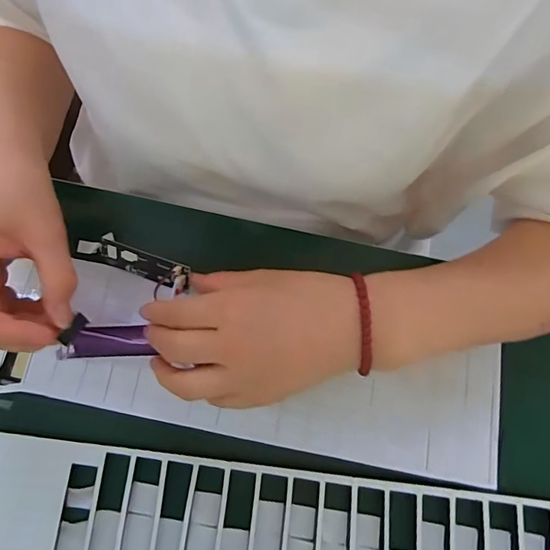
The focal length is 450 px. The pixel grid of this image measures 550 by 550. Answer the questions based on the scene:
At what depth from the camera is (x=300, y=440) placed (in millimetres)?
359

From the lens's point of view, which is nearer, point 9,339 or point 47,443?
point 9,339

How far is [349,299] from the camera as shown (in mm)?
287

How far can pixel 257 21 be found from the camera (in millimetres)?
201

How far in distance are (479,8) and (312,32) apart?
0.075 meters

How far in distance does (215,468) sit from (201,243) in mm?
312

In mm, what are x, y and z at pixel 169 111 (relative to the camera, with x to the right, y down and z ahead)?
(-68, -106, 270)

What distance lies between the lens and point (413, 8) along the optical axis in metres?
0.194

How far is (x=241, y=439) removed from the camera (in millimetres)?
357

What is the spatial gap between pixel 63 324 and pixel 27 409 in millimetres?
120

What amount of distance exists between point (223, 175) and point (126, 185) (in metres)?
0.106

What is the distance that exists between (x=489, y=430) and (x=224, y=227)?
371mm

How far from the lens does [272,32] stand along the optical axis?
204 millimetres

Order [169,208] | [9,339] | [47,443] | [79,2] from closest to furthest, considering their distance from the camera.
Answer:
[79,2] → [9,339] → [47,443] → [169,208]

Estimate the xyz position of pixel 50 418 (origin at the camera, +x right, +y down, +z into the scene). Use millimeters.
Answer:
(-176, 109, 352)

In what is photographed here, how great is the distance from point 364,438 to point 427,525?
0.071 metres

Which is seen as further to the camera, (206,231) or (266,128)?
(206,231)

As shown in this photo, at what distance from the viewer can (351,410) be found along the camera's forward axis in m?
0.365

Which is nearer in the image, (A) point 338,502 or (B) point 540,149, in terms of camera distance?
(B) point 540,149

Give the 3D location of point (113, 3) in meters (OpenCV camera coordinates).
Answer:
(-0.089, -0.150, 0.219)

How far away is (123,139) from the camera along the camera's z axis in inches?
12.29

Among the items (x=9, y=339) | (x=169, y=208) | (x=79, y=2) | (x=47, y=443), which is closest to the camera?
(x=79, y=2)

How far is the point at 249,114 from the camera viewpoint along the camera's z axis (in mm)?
258
